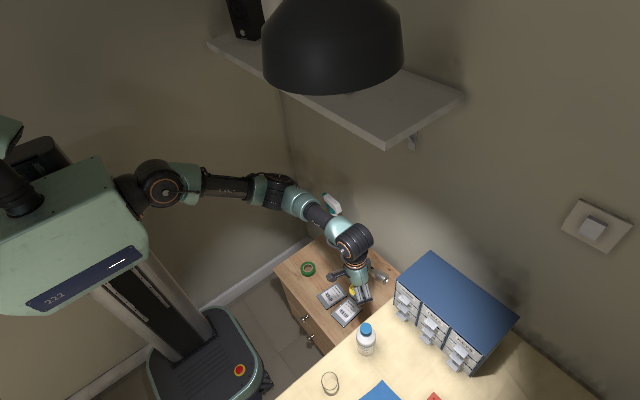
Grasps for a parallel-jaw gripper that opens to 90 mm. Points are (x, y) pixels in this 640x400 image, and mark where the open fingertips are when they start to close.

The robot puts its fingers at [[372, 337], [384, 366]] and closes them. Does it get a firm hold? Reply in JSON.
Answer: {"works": false, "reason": "finger_hits_object"}

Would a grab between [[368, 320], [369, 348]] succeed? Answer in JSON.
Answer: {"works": true}

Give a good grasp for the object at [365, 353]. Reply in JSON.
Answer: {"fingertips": [[351, 338], [379, 328]]}

